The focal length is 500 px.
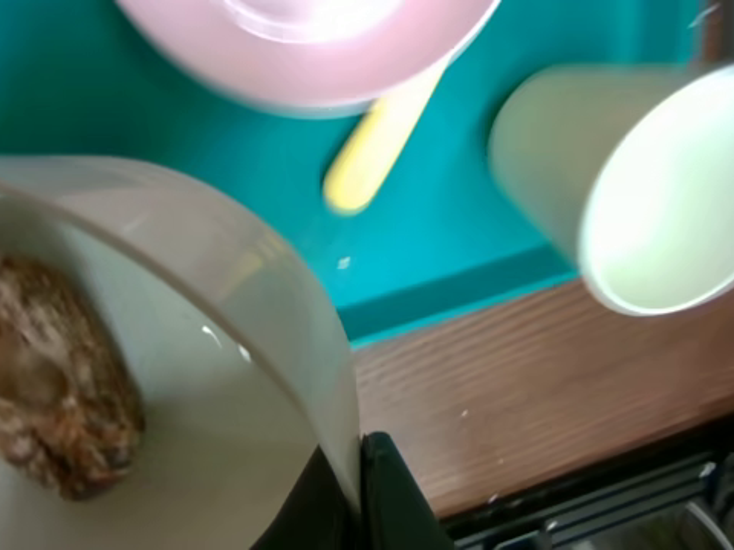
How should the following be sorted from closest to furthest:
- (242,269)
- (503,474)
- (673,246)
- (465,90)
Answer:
1. (242,269)
2. (673,246)
3. (465,90)
4. (503,474)

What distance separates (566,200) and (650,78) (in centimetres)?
4.1

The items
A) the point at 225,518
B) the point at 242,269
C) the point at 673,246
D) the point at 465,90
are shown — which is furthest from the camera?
the point at 465,90

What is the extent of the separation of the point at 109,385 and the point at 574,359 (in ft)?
0.812

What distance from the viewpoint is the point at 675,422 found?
0.344 meters

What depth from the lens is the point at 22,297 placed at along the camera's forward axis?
114mm

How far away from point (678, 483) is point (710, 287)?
261 millimetres

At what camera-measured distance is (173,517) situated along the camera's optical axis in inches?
4.91

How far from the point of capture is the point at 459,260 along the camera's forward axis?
9.16 inches

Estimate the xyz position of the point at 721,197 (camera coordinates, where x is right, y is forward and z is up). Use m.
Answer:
(0.102, 0.144, 0.022)

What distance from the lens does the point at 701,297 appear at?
0.162 meters

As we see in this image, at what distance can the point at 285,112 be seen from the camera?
0.598 ft

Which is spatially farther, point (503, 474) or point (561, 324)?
point (503, 474)

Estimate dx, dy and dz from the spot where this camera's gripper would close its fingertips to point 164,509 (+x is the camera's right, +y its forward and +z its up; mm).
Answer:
(-49, 31, -26)

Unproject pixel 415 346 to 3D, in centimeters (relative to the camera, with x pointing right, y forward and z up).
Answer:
(2.4, 25.5, -3.6)

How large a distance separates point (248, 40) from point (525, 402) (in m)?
0.245

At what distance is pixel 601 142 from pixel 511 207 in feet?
0.281

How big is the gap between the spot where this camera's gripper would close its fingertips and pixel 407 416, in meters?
0.191

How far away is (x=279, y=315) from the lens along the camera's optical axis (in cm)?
7.6

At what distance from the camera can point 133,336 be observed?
4.99 inches

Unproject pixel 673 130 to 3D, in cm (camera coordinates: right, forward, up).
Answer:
(8.0, 13.1, 3.8)

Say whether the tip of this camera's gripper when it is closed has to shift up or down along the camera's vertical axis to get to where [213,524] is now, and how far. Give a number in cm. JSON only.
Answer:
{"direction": "down", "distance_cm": 2.8}

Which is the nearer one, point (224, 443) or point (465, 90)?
point (224, 443)

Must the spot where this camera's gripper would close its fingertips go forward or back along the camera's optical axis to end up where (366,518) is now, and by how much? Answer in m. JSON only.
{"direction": "back", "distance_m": 0.028}

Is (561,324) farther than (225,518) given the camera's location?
Yes

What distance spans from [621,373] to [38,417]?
30.1 centimetres

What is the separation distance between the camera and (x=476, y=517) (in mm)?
337
